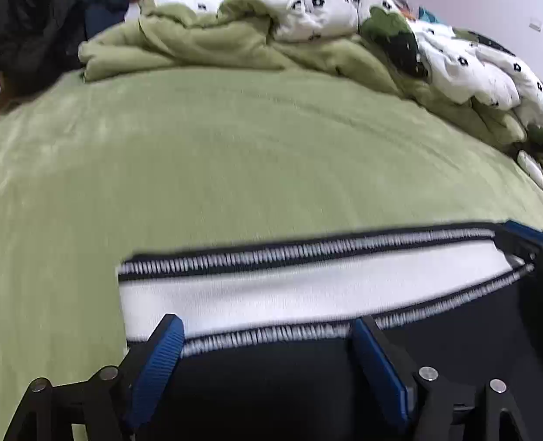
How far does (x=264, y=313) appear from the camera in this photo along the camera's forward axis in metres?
0.105

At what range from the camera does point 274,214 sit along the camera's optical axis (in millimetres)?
205

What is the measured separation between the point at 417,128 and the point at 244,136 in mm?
323

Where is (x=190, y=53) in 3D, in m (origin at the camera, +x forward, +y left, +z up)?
(0.441, 0.157, 0.335)

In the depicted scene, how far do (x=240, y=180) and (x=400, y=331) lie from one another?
0.562 feet

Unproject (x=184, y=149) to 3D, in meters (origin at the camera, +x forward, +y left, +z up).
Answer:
(0.252, 0.085, 0.071)

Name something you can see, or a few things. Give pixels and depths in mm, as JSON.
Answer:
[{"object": "black pants", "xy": [273, 404], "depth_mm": 86}, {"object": "white waistband", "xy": [295, 291], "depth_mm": 111}, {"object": "green bed", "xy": [229, 156], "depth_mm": 252}]

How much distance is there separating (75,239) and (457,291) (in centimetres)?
25.7

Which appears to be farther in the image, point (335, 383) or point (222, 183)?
point (222, 183)

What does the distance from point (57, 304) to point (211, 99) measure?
32.1 centimetres

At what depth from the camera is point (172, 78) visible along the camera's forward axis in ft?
1.355

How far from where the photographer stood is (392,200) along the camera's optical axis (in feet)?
0.801

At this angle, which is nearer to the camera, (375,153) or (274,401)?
(274,401)

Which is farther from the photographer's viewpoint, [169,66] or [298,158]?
[169,66]

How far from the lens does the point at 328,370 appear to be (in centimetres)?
9.5

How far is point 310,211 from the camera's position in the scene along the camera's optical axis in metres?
0.213

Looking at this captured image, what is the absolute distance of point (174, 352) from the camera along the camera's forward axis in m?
0.088

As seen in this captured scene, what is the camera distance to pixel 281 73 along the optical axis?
18.74 inches
